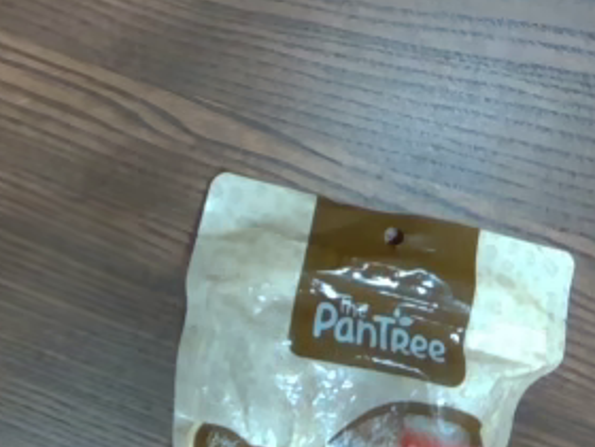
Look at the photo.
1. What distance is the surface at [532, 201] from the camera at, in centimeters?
29.3
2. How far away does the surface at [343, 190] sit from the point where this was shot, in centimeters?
28.9
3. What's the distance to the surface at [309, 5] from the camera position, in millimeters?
280
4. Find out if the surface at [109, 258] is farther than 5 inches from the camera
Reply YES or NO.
YES.
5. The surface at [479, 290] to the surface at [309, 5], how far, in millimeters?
135
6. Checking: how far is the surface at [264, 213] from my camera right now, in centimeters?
28.5
